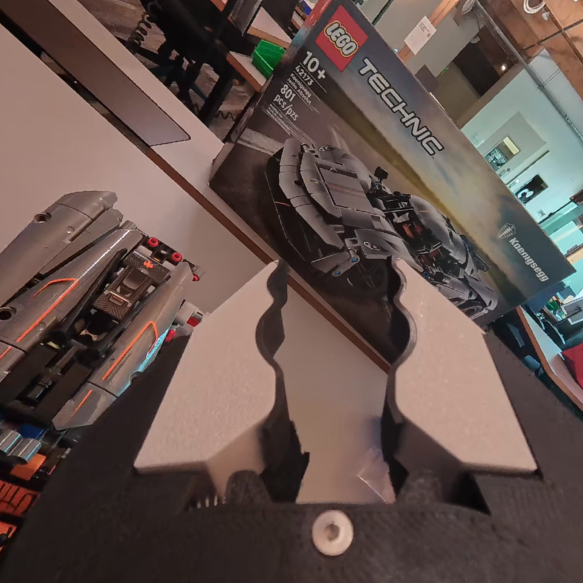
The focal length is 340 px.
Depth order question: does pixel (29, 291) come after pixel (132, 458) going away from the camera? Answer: Yes
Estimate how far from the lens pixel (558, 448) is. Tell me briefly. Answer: Somewhere near 58 mm.
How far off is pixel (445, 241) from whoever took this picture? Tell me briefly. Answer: I'd estimate 386 mm.
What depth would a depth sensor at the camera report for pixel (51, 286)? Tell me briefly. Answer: It's 189 mm away.
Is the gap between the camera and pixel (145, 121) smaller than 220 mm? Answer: No
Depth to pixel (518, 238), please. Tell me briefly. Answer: Somewhere near 357 mm.
